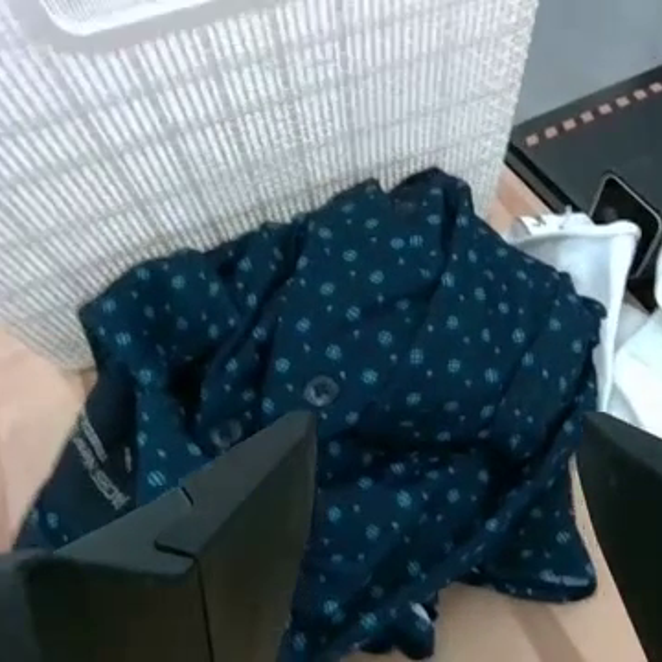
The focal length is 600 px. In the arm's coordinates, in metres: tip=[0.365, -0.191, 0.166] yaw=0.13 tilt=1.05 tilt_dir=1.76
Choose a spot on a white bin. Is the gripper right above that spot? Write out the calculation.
White bin: pixel (171, 149)
Going straight down, the gripper lands at: (465, 643)
Error right in the picture ≈ -0.102 m
Error up in the picture ≈ 0.148 m
Picture right, in the arm's axes = (cos(yaw), sin(yaw)) = (cos(0.13), sin(0.13)) = (0.992, 0.130)
Picture up, in the arm's axes = (-sin(yaw), cos(yaw)) = (-0.130, 0.992)
Move = error right × picture right + error up × picture up = -0.102 × (0.992, 0.130) + 0.148 × (-0.130, 0.992) = (-0.120, 0.134) m
Goal = tip + move = (0.365, -0.191) + (-0.120, 0.134) = (0.245, -0.057) m
Distance to move = √((-0.120)² + 0.134²) = 0.180 m
Lined up (within 0.02 m)? 0.180 ≥ 0.02, so no
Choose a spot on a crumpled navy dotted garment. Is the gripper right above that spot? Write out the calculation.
Crumpled navy dotted garment: pixel (376, 398)
Going straight down, the gripper lands at: (465, 643)
Error right in the picture ≈ -0.025 m
Error up in the picture ≈ 0.057 m
Picture right, in the arm's axes = (cos(yaw), sin(yaw)) = (cos(0.13), sin(0.13)) = (0.992, 0.130)
Picture up, in the arm's axes = (-sin(yaw), cos(yaw)) = (-0.130, 0.992)
Move = error right × picture right + error up × picture up = -0.025 × (0.992, 0.130) + 0.057 × (-0.130, 0.992) = (-0.032, 0.053) m
Goal = tip + move = (0.365, -0.191) + (-0.032, 0.053) = (0.333, -0.138) m
Distance to move = √((-0.032)² + 0.053²) = 0.062 m
Lined up (within 0.02 m)? 0.062 ≥ 0.02, so no
